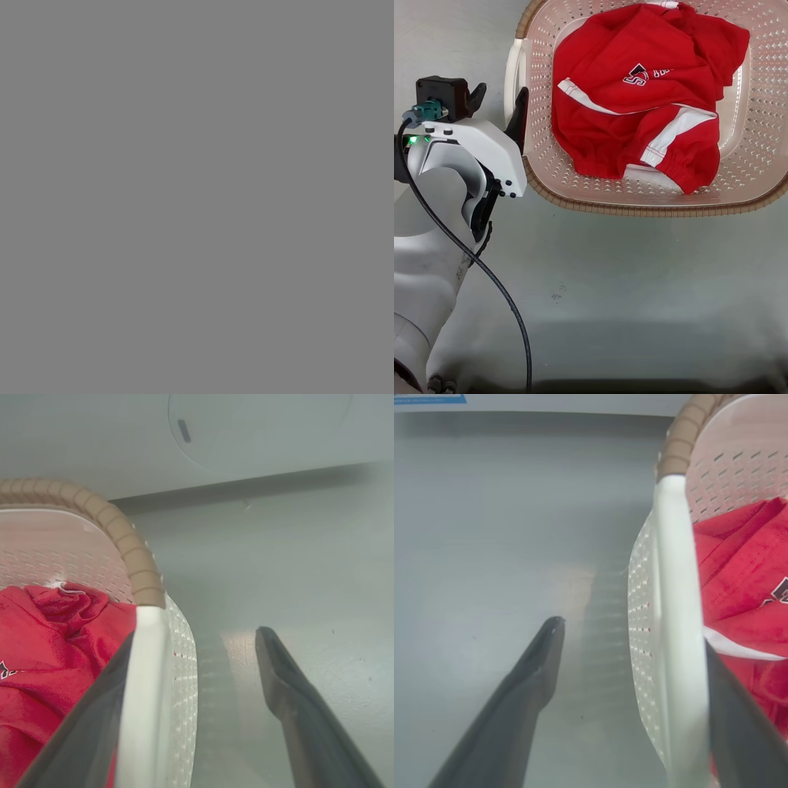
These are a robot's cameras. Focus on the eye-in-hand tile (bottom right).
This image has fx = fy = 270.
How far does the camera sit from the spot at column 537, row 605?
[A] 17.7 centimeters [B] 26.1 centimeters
B
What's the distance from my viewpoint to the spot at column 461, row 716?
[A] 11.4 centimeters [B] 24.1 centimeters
B
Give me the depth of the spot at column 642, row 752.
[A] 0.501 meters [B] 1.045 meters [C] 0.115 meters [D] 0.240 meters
D
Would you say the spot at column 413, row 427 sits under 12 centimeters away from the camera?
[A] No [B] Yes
A
